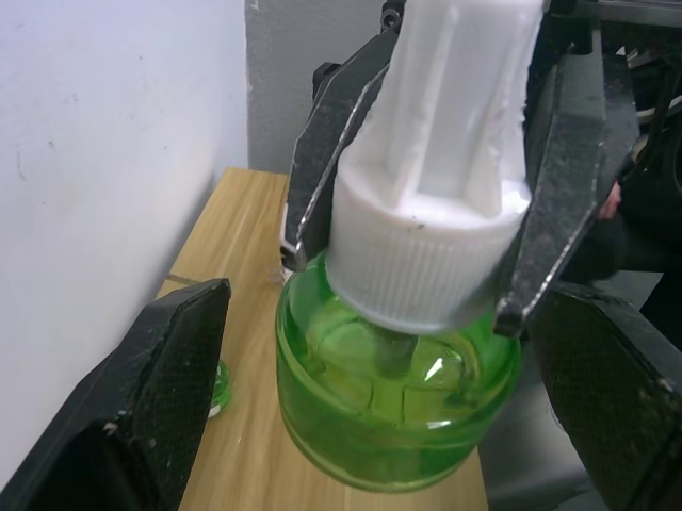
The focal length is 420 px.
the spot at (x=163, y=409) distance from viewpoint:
0.065m
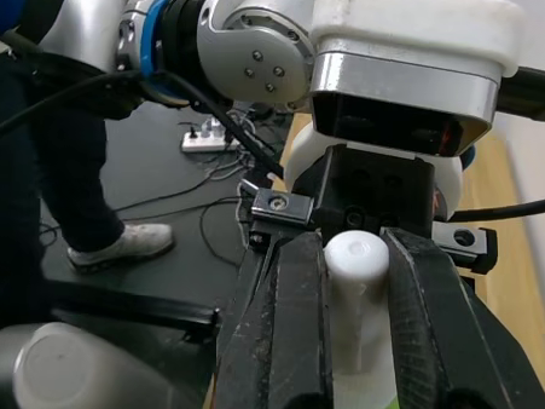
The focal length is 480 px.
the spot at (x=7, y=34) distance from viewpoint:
0.264m
